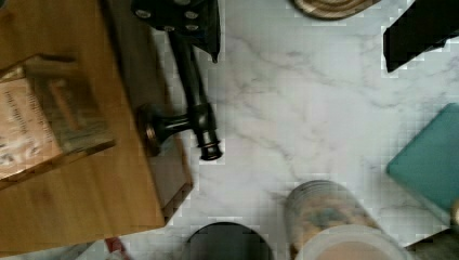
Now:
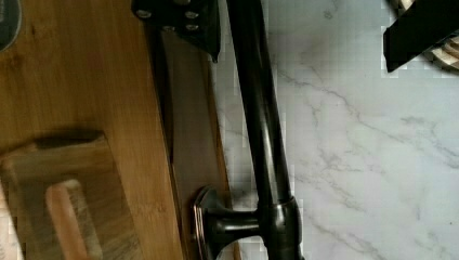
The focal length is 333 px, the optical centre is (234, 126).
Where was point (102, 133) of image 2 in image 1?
[76, 59]
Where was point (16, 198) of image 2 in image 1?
[34, 80]
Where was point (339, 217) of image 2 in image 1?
[252, 126]
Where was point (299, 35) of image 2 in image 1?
out of view
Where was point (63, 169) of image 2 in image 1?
[56, 72]
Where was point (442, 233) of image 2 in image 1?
[320, 129]
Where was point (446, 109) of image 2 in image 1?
[315, 44]
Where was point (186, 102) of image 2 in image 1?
[132, 43]
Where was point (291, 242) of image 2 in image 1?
[209, 127]
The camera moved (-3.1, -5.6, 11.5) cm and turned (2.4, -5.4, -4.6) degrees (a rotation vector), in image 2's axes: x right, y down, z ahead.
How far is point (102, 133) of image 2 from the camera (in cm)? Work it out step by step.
Match in image 1: (76, 59)
Lens distortion: small
With the camera's turn undone = (76, 59) rotated by (-2.4, 5.4, 4.6) degrees = (119, 65)
Disparity in y = 65 − 133 = -68 px
Pixels from centre = 65 − 126 = -61 px
Depth = (focal length × move down − pixels from centre × move ahead) / disparity = (333 × (-5.6) − (-61) × 11.5) / (-68) = (-1864.8 − (-701.5)) / (-68) = -1163.3 / (-68) = 17.1 cm
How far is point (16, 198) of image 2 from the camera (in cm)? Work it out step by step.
Match in image 1: (34, 80)
Lens distortion: small
With the camera's turn undone = (34, 80) rotated by (-2.4, 5.4, 4.6) degrees = (79, 82)
Disparity in y = 82 − 198 = -116 px
Pixels from centre = 82 − 126 = -44 px
Depth = (focal length × move down − pixels from centre × move ahead) / disparity = (333 × (-5.6) − (-44) × 11.5) / (-116) = (-1864.8 − (-506)) / (-116) = -1358.8 / (-116) = 11.7 cm
